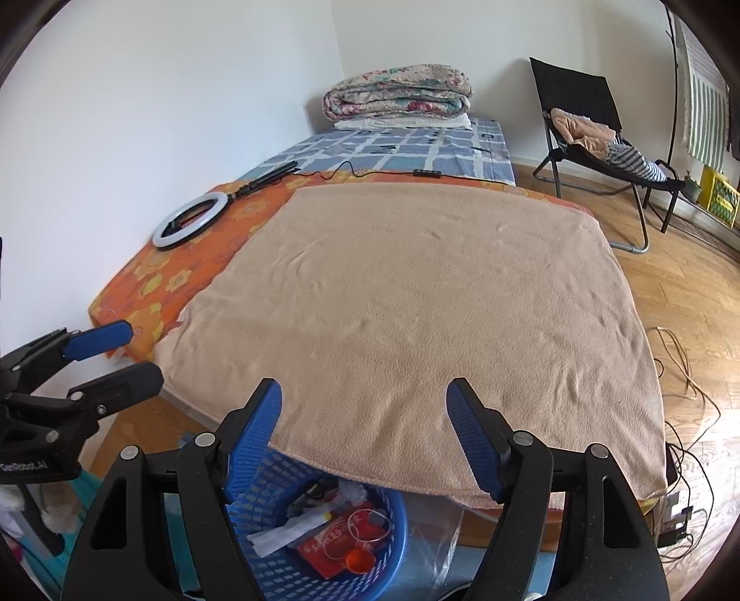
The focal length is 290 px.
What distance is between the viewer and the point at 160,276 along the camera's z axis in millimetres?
509

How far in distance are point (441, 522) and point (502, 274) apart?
16.83 inches

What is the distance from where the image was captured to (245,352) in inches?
12.52

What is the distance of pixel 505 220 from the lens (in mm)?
437

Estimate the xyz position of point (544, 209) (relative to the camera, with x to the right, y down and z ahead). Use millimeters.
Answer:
(354, -192, 454)

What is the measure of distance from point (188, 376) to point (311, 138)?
4.471 feet

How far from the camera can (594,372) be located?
0.23 m

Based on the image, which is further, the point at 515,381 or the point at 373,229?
the point at 373,229

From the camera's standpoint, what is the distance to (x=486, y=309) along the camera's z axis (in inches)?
12.36

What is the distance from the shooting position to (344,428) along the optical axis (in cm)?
24.4

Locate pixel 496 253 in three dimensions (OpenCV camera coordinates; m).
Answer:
(0.194, -0.079, 0.381)

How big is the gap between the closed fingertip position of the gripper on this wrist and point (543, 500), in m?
0.09

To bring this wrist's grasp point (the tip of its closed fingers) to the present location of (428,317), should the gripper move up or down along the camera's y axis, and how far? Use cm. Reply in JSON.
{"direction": "up", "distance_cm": 2.5}

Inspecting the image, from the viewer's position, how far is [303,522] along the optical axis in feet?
1.13

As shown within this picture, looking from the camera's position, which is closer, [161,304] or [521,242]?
[521,242]

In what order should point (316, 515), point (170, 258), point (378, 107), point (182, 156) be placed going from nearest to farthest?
1. point (316, 515)
2. point (170, 258)
3. point (182, 156)
4. point (378, 107)

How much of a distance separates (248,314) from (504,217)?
17.58 inches

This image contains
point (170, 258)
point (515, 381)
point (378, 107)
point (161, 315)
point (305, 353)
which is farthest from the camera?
point (378, 107)

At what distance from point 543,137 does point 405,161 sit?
125.7cm

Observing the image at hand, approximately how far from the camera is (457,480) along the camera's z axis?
19.7 centimetres

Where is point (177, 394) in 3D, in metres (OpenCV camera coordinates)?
(-0.240, 0.113, 0.299)

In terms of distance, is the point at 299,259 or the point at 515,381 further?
the point at 299,259

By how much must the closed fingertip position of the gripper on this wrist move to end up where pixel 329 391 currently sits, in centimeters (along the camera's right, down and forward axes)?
(-3.5, 4.7, 14.3)

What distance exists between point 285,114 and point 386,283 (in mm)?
1233

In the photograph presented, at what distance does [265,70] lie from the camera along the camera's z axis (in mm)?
890

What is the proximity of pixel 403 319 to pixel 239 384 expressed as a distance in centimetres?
19.9

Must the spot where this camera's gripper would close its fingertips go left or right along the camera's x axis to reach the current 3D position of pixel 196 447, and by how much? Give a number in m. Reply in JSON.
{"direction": "left", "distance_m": 0.050}
